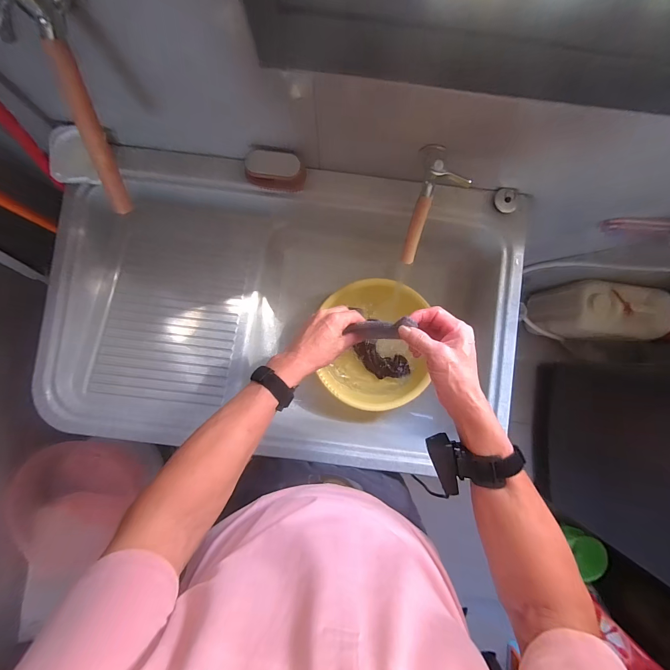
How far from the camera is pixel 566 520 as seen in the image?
1143 mm

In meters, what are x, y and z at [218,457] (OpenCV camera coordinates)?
(-0.127, 0.134, 0.338)

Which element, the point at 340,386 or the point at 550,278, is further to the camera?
the point at 550,278

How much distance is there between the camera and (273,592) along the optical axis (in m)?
0.252

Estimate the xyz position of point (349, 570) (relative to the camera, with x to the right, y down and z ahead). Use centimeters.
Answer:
(1.2, 20.3, 26.6)

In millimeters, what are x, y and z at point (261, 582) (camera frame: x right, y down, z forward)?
(-62, 209, 261)

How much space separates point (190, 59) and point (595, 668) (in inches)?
30.86

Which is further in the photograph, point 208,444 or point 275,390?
point 275,390

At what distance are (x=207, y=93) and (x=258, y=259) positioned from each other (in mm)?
297

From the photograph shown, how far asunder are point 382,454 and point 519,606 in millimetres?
289

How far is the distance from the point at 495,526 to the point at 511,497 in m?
0.038

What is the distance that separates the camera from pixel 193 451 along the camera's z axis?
330mm

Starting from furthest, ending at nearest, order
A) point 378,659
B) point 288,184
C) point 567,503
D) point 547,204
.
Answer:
1. point 567,503
2. point 547,204
3. point 288,184
4. point 378,659

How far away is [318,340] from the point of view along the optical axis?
43.8 cm

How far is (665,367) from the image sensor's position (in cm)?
116.4

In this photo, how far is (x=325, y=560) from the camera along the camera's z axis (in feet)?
0.893

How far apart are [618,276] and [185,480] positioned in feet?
4.292

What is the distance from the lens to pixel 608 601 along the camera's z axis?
3.776ft

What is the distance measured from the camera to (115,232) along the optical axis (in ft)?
2.210

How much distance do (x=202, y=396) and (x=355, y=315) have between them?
37.1 cm

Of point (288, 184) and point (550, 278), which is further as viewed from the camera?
point (550, 278)

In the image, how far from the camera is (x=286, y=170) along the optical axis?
0.558m

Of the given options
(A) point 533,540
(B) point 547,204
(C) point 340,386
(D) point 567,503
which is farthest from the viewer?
(D) point 567,503
